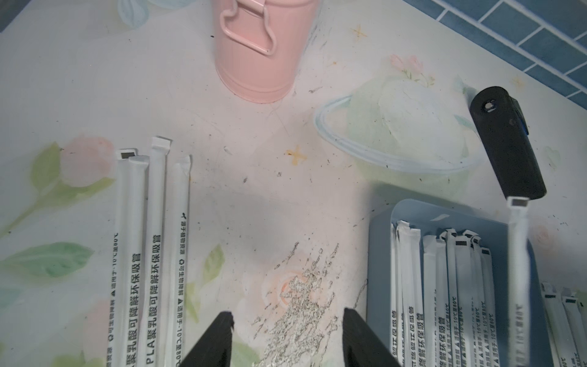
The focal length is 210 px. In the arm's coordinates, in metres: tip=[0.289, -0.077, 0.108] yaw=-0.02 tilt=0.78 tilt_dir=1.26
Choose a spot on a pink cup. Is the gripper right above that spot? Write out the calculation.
Pink cup: pixel (261, 29)
Where the gripper would land: (256, 284)
Error right in the image ≈ -0.015 m (measured parallel to the ground, though from here the point appears right of the landing spot)
Error up in the image ≈ 0.177 m
Image right, in the arm's axes = (cos(yaw), sin(yaw)) = (cos(-0.02), sin(-0.02)) = (1.000, -0.020)
Image up, in the arm's axes = (-sin(yaw), cos(yaw)) = (0.020, 1.000)
Move = error right · image right + error up · image up = -0.015 · (1.000, -0.020) + 0.177 · (0.020, 1.000) = (-0.011, 0.177) m
New position = tip + move = (0.289, -0.077) + (-0.011, 0.177) = (0.278, 0.100) m
Length of the move = √((-0.011)² + 0.177²) = 0.177 m
Lined up (within 0.02 m)? 0.177 ≥ 0.02, so no
